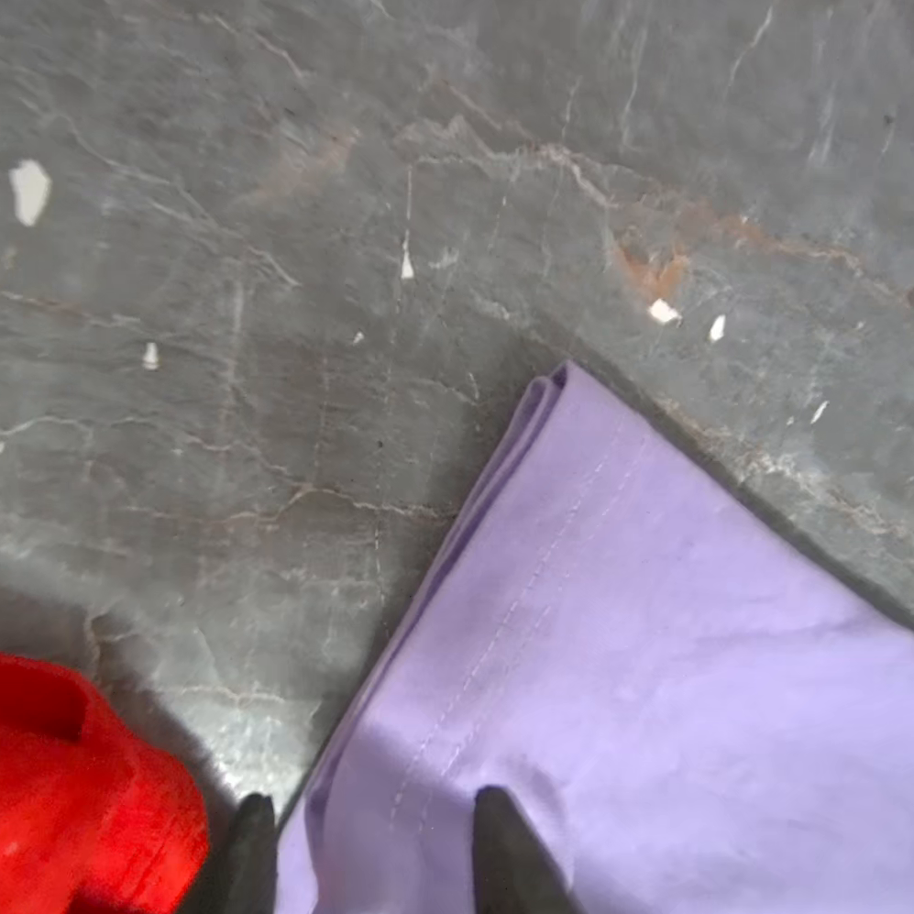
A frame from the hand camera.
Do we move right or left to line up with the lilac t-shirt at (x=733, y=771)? right
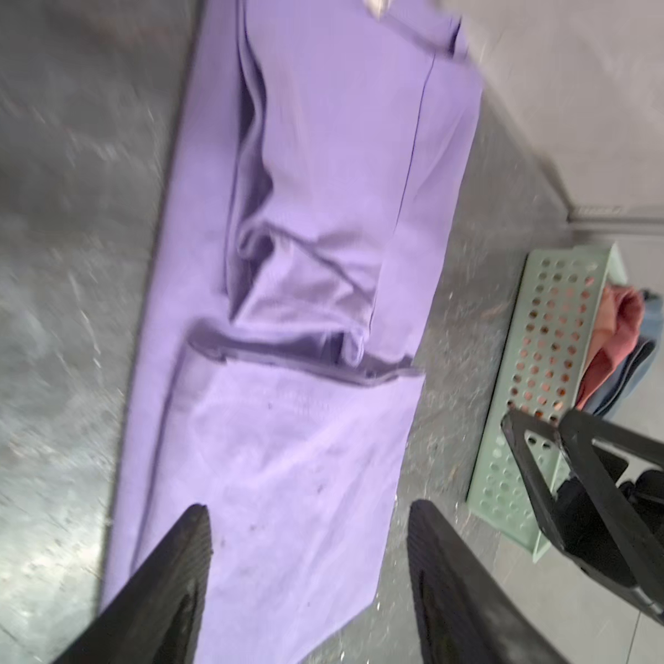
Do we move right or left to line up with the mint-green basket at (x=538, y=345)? right
